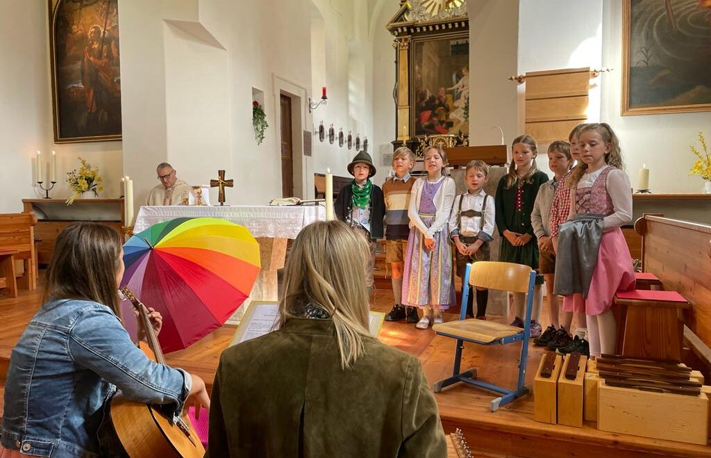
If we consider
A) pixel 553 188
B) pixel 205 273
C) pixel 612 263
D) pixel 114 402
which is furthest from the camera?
pixel 553 188

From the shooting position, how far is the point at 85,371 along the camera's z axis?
1.44 meters

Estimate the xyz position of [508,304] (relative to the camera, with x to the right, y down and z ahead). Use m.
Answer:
(1.38, 0.68, 4.66)

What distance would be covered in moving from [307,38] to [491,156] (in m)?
5.66

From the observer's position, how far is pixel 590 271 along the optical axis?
9.47 feet

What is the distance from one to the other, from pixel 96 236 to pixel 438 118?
1121 cm

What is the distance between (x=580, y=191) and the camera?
121 inches

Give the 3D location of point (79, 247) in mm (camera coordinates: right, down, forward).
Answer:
(-760, 52, 1421)

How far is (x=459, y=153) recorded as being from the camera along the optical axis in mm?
5367

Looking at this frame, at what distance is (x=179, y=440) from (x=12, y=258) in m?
5.31

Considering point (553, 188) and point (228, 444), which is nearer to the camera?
point (228, 444)

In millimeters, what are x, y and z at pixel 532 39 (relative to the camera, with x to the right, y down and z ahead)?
(2001, -2138, 5840)

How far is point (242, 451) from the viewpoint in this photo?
108 cm

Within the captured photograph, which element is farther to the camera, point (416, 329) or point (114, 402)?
point (416, 329)

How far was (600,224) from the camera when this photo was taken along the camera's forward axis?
9.45ft

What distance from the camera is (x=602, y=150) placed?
2.95 meters

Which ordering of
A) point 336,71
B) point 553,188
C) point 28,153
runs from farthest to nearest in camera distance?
point 336,71 → point 28,153 → point 553,188

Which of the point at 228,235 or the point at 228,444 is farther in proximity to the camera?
the point at 228,235

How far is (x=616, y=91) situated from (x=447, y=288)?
380cm

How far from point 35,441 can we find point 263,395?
2.71 ft

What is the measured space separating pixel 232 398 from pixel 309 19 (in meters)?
9.69

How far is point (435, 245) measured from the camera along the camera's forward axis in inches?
162

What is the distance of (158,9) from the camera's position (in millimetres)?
6523
